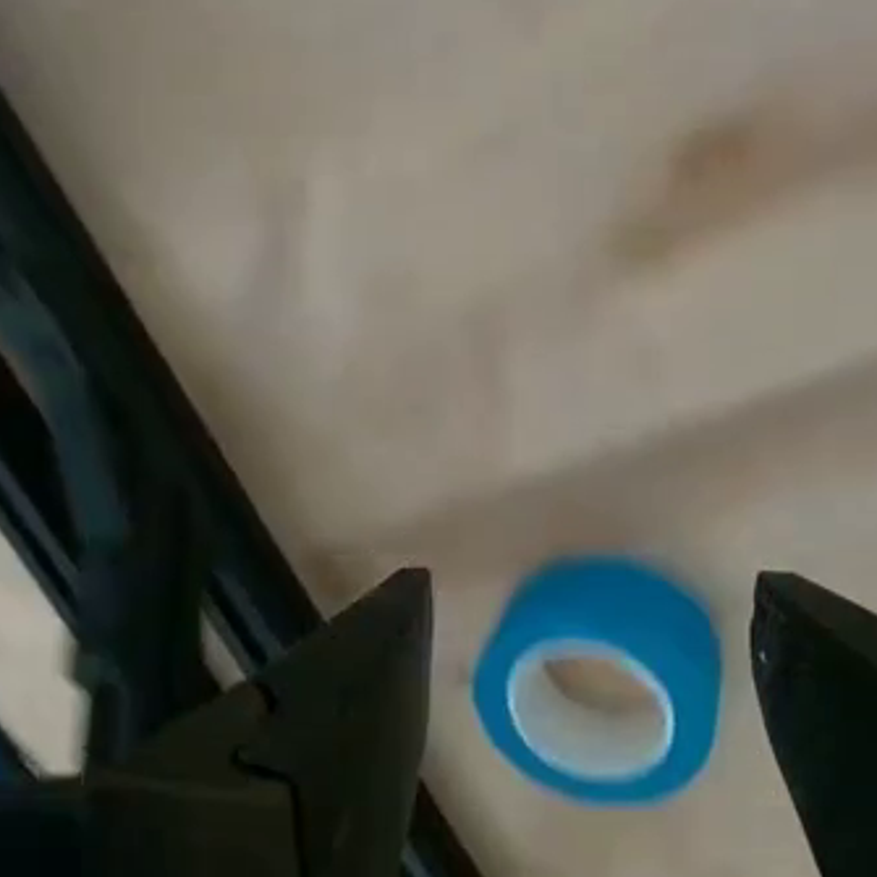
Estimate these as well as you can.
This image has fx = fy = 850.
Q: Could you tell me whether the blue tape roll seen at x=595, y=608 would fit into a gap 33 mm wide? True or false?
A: false
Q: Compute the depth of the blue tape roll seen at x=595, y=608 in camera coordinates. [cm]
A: 21.6 cm
